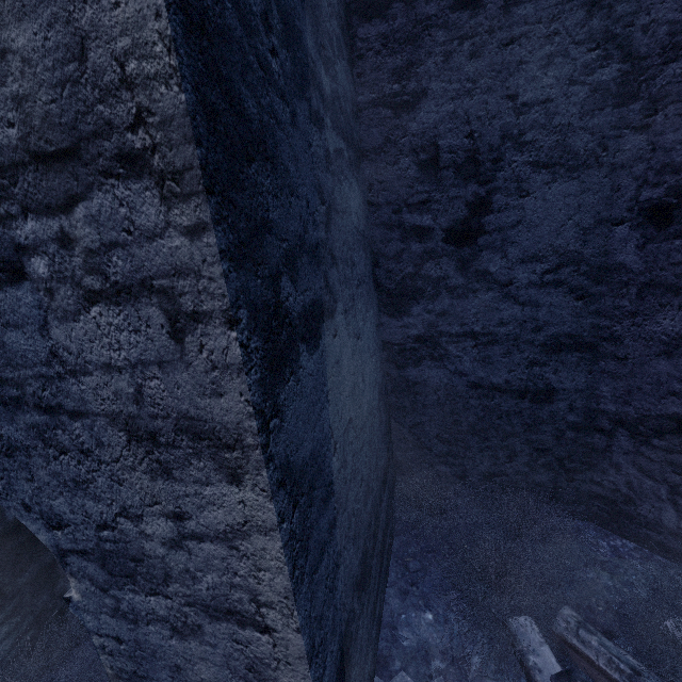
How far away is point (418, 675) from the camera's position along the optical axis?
7.61 feet

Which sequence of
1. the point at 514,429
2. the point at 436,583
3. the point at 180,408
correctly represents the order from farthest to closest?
the point at 514,429
the point at 436,583
the point at 180,408

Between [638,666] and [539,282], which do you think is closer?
[638,666]

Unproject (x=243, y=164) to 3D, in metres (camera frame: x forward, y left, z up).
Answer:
(1.08, 0.31, 0.56)

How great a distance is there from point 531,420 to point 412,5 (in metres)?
3.62

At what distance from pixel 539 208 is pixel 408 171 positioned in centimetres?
111

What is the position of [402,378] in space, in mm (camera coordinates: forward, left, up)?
(3494, -628, -388)

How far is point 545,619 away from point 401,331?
2.46m

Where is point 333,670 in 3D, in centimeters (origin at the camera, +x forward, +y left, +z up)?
(158, 4, -153)

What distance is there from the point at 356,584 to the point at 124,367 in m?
1.83

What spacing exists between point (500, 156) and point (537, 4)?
97cm

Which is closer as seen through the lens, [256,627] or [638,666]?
[256,627]

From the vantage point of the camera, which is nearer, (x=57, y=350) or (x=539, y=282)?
(x=57, y=350)

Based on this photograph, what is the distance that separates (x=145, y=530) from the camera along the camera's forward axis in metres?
1.35

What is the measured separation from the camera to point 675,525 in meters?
2.82

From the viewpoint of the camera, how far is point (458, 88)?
2684 mm

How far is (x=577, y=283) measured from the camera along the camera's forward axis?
2842mm

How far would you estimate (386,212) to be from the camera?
3084mm

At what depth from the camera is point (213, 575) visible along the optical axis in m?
1.33

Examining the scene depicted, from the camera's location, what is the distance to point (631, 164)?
249cm

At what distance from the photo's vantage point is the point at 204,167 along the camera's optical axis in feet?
2.93

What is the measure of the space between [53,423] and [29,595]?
7.10ft

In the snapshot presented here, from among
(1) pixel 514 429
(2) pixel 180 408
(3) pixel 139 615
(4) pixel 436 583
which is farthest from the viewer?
(1) pixel 514 429
